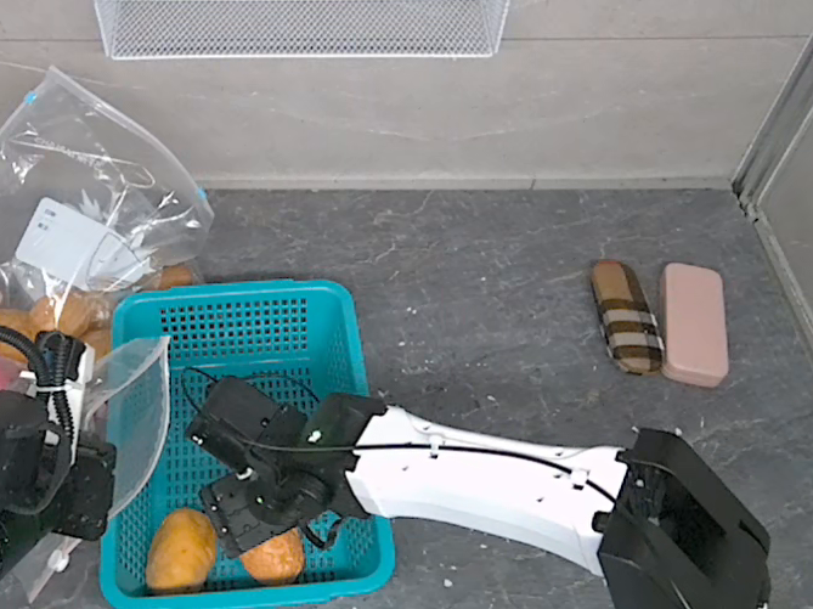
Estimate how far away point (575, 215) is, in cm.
121.3
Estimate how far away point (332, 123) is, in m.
1.184
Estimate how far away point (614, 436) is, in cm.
99.3
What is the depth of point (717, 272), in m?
1.118
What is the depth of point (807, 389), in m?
1.034
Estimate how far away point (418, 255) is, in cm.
116.4
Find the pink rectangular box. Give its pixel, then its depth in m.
(695, 353), 1.031 m
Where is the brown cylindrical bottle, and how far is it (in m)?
(632, 330), 1.048 m
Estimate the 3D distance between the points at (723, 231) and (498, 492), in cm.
82.7
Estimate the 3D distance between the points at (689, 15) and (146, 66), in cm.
66.4
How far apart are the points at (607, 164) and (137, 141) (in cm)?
66.6
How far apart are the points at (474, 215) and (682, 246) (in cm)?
27.6
